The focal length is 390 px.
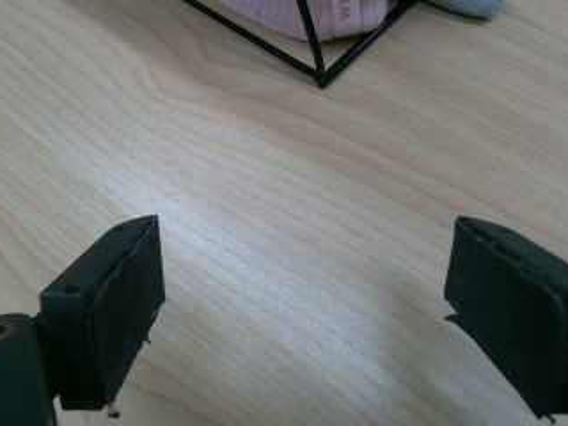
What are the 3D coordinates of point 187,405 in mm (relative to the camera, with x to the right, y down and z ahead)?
(-27, 55, 108)

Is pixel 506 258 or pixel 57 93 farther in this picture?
pixel 57 93

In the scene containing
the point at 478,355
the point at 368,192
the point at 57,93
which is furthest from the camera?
the point at 57,93

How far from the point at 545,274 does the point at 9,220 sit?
15.7 cm

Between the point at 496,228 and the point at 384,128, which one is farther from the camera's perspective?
the point at 384,128

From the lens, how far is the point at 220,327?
0.117 metres

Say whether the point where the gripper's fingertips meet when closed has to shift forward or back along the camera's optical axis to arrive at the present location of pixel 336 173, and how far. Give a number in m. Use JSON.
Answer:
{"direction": "forward", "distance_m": 0.028}

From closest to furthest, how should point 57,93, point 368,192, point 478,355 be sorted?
point 478,355, point 368,192, point 57,93

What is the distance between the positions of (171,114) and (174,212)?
44 mm

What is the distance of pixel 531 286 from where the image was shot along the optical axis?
0.227 feet

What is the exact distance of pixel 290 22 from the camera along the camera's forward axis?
0.168 meters

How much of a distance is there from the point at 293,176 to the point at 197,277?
0.161 ft

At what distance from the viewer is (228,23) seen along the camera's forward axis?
0.173 m

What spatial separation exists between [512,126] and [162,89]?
0.139 metres

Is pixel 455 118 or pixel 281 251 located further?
pixel 455 118

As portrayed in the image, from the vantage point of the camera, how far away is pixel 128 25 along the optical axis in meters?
0.176

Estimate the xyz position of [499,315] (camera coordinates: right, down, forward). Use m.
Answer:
(0.043, 0.020, 0.078)

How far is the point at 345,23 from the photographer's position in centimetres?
15.3

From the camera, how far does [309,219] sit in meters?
0.133

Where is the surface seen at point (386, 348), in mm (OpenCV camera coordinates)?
(30, 40, 113)

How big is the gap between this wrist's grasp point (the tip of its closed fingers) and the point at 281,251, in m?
0.017

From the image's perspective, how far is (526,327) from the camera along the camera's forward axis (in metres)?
0.071

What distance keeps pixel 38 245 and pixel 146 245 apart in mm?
71

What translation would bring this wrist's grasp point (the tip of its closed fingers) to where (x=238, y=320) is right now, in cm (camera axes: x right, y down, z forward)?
(-1.9, 2.6, 0.5)

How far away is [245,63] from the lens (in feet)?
0.540

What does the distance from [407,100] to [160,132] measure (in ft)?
0.323

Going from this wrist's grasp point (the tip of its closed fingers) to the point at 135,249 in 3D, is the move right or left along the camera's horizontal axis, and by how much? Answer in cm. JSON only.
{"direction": "left", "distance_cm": 3.5}
